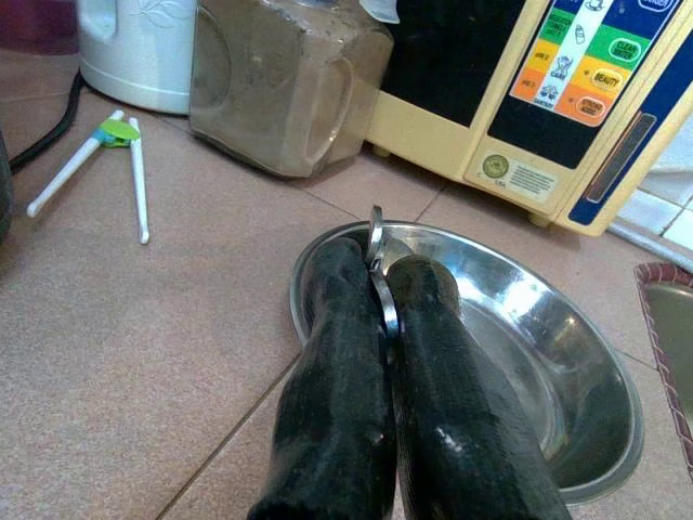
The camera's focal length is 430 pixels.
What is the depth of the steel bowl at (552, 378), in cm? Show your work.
Actual size ≈ 14.8 cm
Edge pixels: (433, 227), (628, 475)
Size in pixels = sqrt((628 - 433)^2 + (475 - 227)^2) = 315 px
Distance from the camera = focal length * actual size / size in pixels = 430 * 14.8 / 315 = 20.2 cm
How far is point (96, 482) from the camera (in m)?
0.131
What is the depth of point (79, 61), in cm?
36.7
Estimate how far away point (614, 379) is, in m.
0.197
